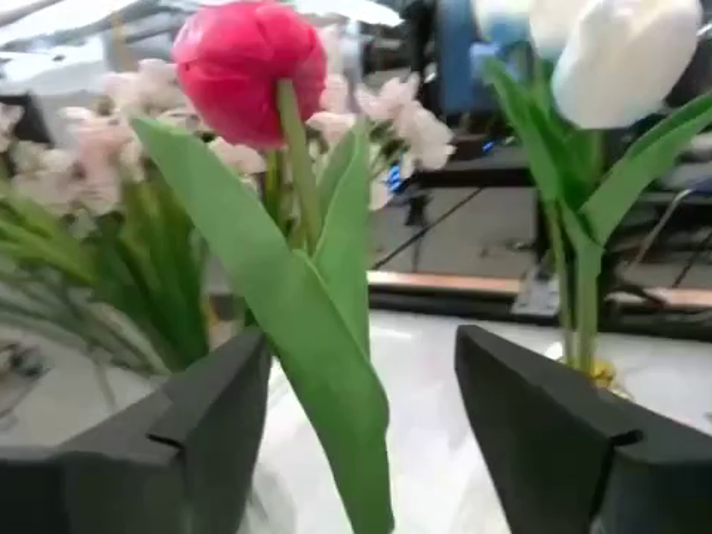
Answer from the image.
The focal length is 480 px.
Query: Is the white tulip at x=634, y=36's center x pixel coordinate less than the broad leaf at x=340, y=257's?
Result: No.
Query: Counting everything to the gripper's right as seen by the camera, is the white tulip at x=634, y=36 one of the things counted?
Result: Yes.
